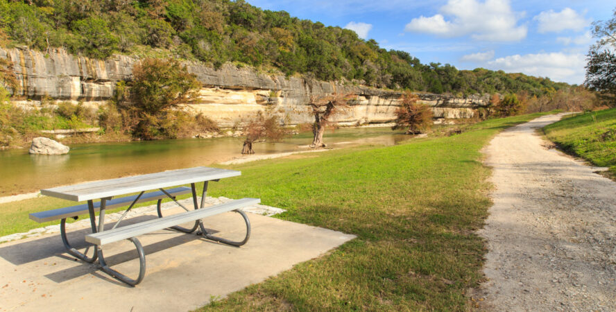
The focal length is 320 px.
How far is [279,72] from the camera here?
61.6 metres

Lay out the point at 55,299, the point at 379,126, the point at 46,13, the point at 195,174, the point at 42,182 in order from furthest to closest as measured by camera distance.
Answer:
the point at 379,126
the point at 46,13
the point at 42,182
the point at 195,174
the point at 55,299

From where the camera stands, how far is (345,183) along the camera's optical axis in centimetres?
943

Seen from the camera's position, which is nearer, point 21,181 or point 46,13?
point 21,181

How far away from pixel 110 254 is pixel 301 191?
4834 mm

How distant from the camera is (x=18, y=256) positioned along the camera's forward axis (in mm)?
4453

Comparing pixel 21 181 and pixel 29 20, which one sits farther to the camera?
pixel 29 20

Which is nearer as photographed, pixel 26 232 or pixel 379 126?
pixel 26 232

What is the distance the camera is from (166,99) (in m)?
41.4

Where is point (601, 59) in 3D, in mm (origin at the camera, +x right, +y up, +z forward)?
(28182, 9305, 31094)

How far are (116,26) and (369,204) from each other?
52.8 meters

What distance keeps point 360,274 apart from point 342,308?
0.75m

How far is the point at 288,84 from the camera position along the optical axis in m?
59.7

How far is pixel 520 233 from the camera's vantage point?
16.9 ft

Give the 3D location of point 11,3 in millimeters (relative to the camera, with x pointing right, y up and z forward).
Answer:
(-37113, 19143, 40469)

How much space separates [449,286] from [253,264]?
2265mm

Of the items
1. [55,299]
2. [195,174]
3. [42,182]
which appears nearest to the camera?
[55,299]

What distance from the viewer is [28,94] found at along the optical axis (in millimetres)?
33500

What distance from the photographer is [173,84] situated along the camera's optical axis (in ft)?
134

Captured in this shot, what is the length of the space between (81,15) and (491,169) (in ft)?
188

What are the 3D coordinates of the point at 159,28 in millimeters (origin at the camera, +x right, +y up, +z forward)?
(-23453, 20173, 50969)

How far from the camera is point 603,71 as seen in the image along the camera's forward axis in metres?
30.9

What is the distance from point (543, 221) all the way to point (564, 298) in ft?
9.59
